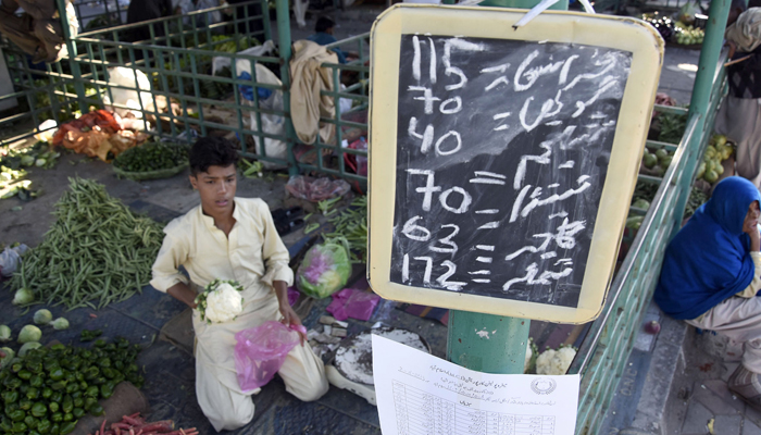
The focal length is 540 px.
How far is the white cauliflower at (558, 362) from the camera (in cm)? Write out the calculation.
Edge pixels: (535, 360), (572, 360)
True size ≈ 20.4 cm
Apparent size = 572 - 535 = 37 px
Depth = focal length · true size / apparent size = 540 · 20.4 / 37 = 297.7 cm
